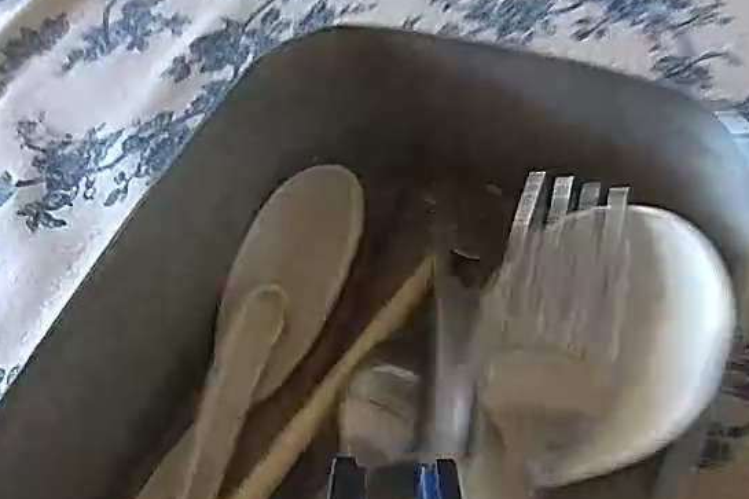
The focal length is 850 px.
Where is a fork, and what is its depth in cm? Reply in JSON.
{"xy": [547, 329], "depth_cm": 18.0}
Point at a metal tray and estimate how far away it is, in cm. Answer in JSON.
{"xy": [395, 106], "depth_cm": 20.8}
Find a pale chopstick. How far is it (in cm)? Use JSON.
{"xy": [311, 417], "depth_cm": 18.2}
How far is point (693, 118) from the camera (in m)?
0.165
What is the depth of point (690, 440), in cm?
16.2
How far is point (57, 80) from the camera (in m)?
0.308
